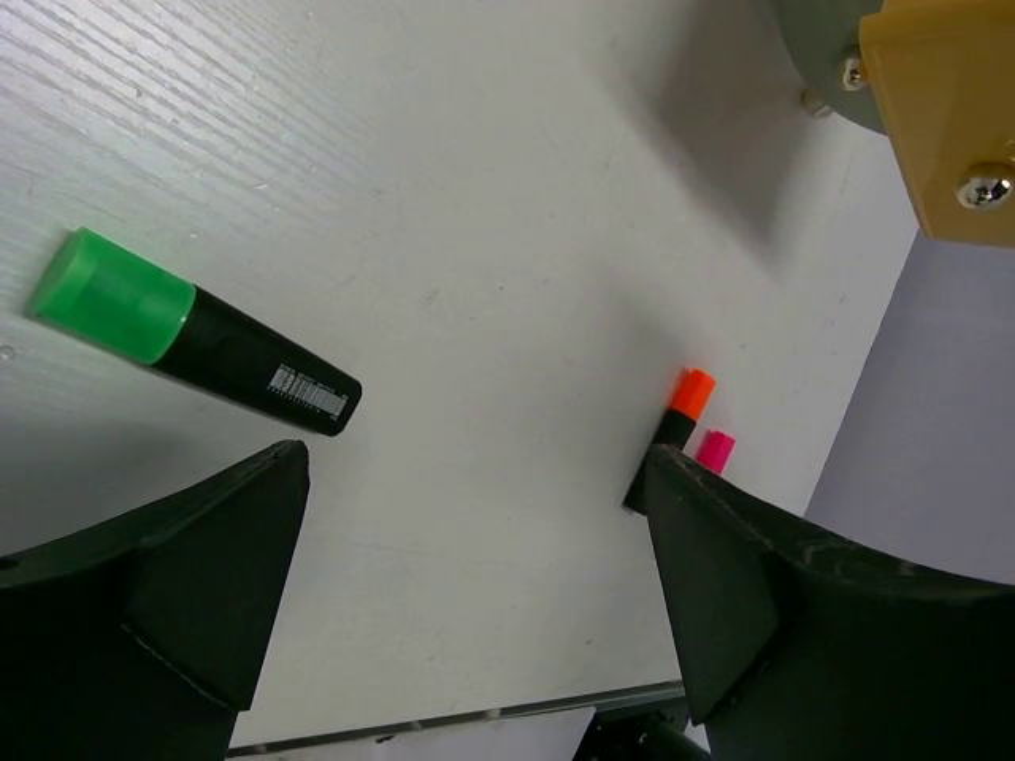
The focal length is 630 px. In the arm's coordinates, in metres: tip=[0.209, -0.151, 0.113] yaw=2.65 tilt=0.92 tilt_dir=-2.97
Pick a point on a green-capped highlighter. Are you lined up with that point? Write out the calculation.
Green-capped highlighter: at (191, 330)
Going straight down, the gripper lands at: (287, 369)
Offset right in the image ≈ -0.029 m
Offset up in the image ≈ 0.020 m
Image right, in the arm's axes = (cos(yaw), sin(yaw)) = (cos(2.65), sin(2.65)) = (-0.882, 0.472)
Image up, in the arm's axes = (-sin(yaw), cos(yaw)) = (-0.472, -0.882)
Move = offset right × image right + offset up × image up = -0.029 × (-0.882, 0.472) + 0.020 × (-0.472, -0.882) = (0.016, -0.031) m
Goal = tip + move = (0.209, -0.151) + (0.016, -0.031) = (0.225, -0.182) m
Length of the move = √(0.016² + (-0.031)²) = 0.035 m
Lined up (within 0.02 m)? 0.035 ≥ 0.02, so no
